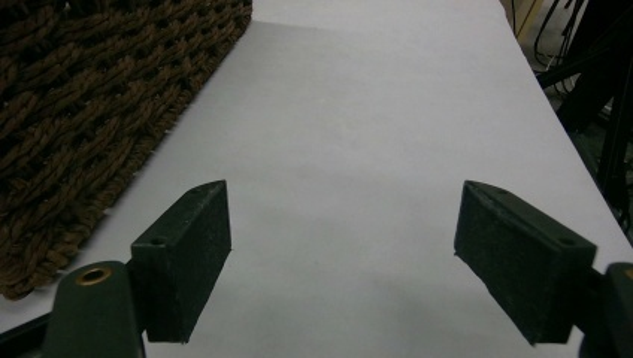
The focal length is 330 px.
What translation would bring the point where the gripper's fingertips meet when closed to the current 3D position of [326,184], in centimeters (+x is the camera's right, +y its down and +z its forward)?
(-0.4, -0.4, 4.4)

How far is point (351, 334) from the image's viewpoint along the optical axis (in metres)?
0.109

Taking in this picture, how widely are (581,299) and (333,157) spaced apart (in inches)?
4.68

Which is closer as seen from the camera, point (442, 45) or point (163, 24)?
point (163, 24)

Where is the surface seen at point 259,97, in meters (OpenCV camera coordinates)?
(-0.036, -0.051, 0.205)

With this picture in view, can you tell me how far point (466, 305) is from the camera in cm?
11.7

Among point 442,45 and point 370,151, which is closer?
point 370,151

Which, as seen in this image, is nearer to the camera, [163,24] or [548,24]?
[163,24]

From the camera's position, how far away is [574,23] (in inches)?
48.15

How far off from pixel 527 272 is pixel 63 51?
0.500 ft

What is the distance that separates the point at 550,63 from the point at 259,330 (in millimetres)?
1719

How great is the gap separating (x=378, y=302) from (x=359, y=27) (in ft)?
0.794

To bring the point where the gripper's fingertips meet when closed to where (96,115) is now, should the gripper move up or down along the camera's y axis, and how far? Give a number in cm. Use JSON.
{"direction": "up", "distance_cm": 3.2}

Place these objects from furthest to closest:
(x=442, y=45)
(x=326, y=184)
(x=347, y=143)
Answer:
(x=442, y=45) > (x=347, y=143) > (x=326, y=184)

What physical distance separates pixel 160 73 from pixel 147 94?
0.015 meters

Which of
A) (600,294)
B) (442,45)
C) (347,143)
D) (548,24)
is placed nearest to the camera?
(600,294)

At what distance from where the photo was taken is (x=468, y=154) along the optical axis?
0.570ft

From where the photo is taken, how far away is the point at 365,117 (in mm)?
194

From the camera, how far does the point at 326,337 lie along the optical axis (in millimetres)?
108

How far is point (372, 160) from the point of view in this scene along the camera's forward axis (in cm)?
16.9

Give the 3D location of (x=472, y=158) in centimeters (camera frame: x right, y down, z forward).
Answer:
(8.3, -1.0, 17.1)

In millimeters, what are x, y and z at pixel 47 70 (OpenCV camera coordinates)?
(-89, -36, 106)

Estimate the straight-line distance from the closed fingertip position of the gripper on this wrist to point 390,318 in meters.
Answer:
0.046

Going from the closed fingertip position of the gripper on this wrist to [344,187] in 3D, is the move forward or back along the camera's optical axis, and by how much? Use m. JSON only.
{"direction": "forward", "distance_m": 0.043}

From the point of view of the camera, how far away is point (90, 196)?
13.2 centimetres

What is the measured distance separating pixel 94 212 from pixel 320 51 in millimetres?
188

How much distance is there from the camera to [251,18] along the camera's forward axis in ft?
0.949
